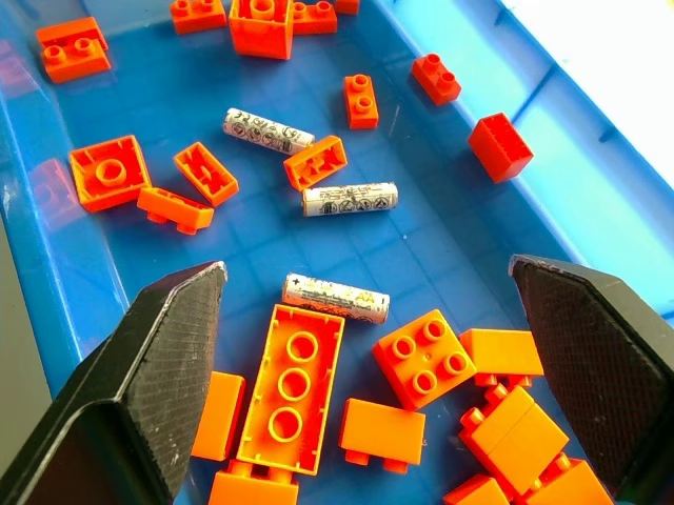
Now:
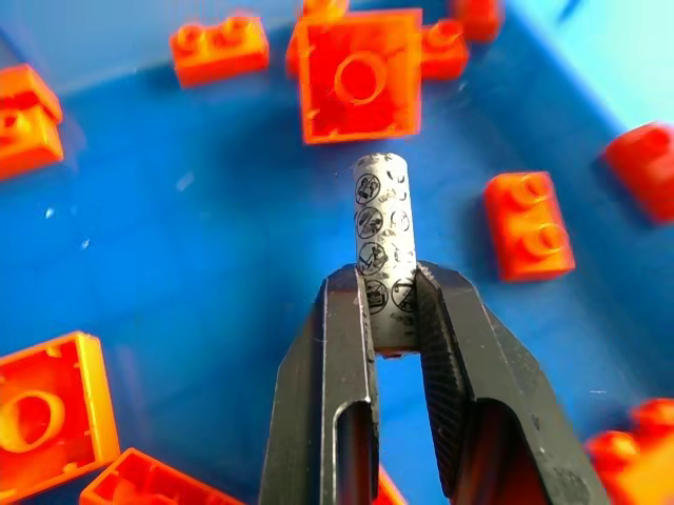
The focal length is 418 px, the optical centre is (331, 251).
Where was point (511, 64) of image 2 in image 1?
[365, 25]
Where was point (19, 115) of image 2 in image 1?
[89, 41]
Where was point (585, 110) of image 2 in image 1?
[403, 49]
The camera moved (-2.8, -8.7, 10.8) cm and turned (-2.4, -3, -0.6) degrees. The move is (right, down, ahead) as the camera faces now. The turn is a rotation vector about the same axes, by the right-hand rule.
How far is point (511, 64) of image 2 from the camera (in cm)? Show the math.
Match in image 1: (365, 25)
Lens distortion: small
With the camera's turn undone = (365, 25) rotated by (2.4, 3, 0.6) degrees = (391, 1)
Disparity in x = 391 - 511 = -120 px
Pixels from centre = 391 - 331 = 60 px
Depth = (focal length · move right - pixels from centre · move ahead) / disparity = (418 · (-2.8) - 60 · 10.8) / (-120) = (-1170.4 - 648) / (-120) = -1818.4 / (-120) = 15.2 cm
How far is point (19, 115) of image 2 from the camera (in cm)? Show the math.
Match in image 1: (89, 41)
Lens distortion: small
With the camera's turn undone = (89, 41) rotated by (2.4, 3, 0.6) degrees = (115, 23)
Disparity in x = 115 - 19 = 96 px
Pixels from centre = 115 - 331 = -216 px
Depth = (focal length · move right - pixels from centre · move ahead) / disparity = (418 · (-2.8) - (-216) · 10.8) / 96 = (-1170.4 - (-2332.8)) / 96 = 1162.4 / 96 = 12.1 cm
